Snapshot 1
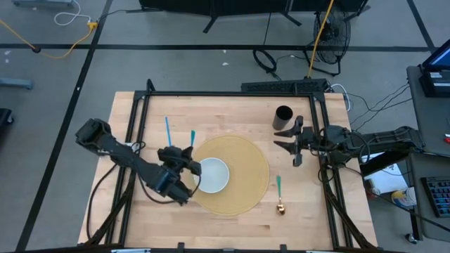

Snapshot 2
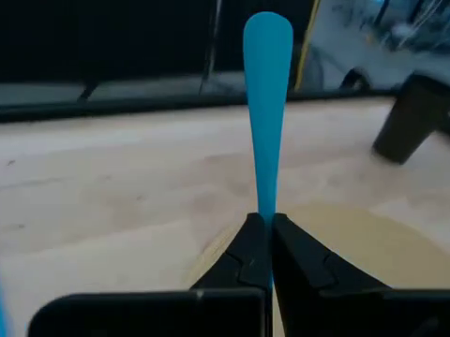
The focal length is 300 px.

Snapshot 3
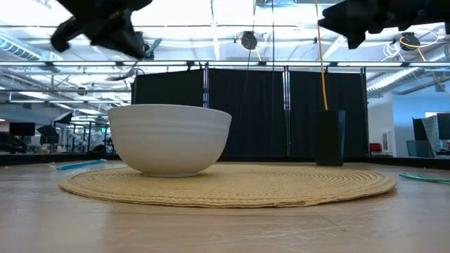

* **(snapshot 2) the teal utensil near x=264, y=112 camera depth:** 4.1 in
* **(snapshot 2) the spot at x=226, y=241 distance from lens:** 12.8 in
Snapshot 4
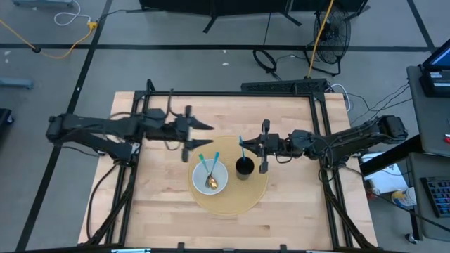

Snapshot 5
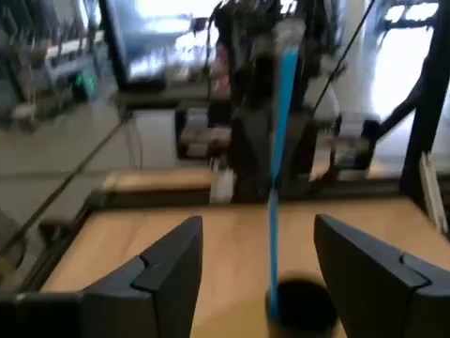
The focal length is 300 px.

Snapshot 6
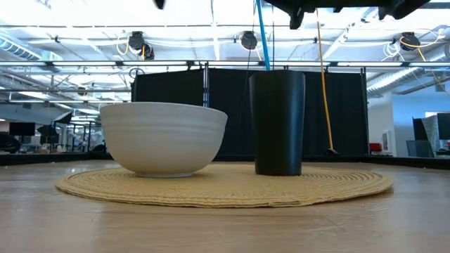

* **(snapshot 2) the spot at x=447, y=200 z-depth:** 16.9 in
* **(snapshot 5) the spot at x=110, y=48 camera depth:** 38.3 in
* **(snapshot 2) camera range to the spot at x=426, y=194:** 17.0 in
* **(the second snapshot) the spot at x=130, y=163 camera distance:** 15.4 in
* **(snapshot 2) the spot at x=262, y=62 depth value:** 4.0 in
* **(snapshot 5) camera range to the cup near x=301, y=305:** 12.8 in
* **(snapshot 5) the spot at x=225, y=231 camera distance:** 23.9 in
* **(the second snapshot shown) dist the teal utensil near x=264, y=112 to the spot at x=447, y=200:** 18.0 in
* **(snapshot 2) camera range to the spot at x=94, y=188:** 13.9 in
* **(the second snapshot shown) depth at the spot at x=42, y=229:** 12.0 in
